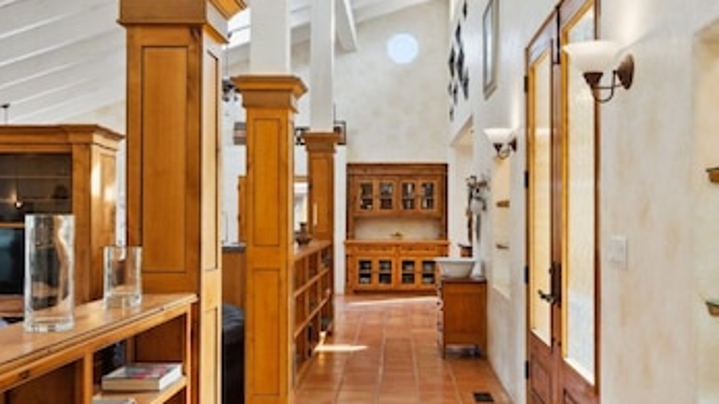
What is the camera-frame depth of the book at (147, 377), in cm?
232.6
